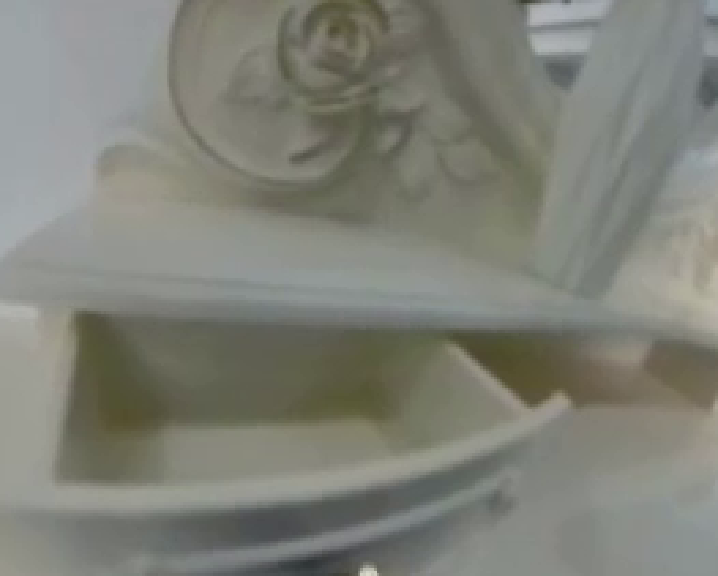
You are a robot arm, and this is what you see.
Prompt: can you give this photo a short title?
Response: pale furniture with carved rose

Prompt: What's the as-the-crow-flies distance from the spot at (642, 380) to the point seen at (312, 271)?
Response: 0.412 metres

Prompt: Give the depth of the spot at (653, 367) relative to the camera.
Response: 0.416 metres

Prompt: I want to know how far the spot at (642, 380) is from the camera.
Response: 0.385 metres

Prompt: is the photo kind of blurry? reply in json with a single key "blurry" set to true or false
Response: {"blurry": true}

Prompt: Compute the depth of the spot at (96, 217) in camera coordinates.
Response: 0.178 metres

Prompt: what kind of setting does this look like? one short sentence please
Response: it's a close-up of a whitish piece of furniture, seemingly indoors.

